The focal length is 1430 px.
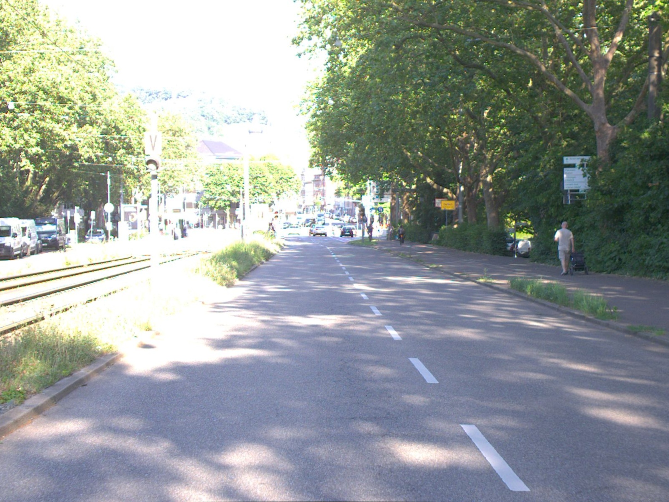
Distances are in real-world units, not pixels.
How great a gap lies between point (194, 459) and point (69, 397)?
3.28 m

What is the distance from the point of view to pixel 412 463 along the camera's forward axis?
9764 mm

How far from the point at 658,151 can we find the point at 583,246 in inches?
226

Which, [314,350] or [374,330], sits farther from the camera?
[374,330]

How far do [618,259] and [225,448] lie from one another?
35.7m

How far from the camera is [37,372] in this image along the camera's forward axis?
1372 centimetres

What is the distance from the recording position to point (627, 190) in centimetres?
4354

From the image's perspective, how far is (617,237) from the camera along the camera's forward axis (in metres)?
45.6

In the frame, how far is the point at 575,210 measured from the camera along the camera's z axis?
2092 inches

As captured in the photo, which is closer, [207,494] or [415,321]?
[207,494]

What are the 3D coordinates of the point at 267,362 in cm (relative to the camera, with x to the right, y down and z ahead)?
(-80, 132, 1709)

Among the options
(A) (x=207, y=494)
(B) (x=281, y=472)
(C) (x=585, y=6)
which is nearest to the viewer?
(A) (x=207, y=494)

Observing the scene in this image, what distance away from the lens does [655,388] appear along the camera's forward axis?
1495 centimetres

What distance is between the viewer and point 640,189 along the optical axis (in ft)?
132

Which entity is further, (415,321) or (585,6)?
(585,6)

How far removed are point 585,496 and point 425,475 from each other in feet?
3.63

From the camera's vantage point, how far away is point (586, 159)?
5110cm

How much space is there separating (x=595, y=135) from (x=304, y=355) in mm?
35121

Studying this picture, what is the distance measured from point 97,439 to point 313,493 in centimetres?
270

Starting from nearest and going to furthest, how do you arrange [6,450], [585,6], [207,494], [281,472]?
[207,494] → [281,472] → [6,450] → [585,6]

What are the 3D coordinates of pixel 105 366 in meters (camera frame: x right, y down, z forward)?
(-2.48, 1.24, 15.50)

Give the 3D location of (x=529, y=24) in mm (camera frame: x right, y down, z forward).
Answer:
(6490, -7467, 47758)

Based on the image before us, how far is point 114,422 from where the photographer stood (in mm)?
11700
